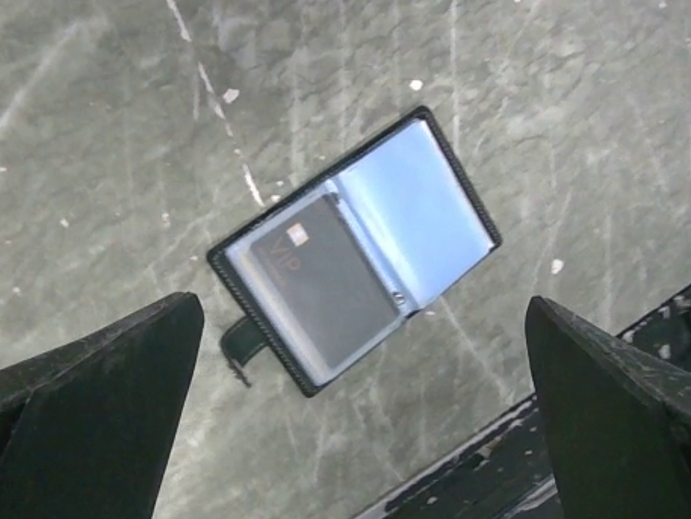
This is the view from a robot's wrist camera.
- pixel x=656, y=65 depth beyond pixel x=38, y=401 (cm): 34
- pixel x=328, y=271 camera depth (cm): 33
- pixel x=127, y=348/pixel x=189, y=341 farther from lens: pixel x=189, y=341
- dist pixel x=664, y=52 to pixel x=546, y=121 (cm): 13
- depth at pixel x=546, y=121 (cm): 39
- camera-to-pixel x=664, y=52 distance (cm): 43
- distance pixel x=189, y=341 to pixel x=656, y=65 (cm): 42
- estimated 3D distance, pixel x=38, y=401 to pixel x=328, y=271 (cm): 25
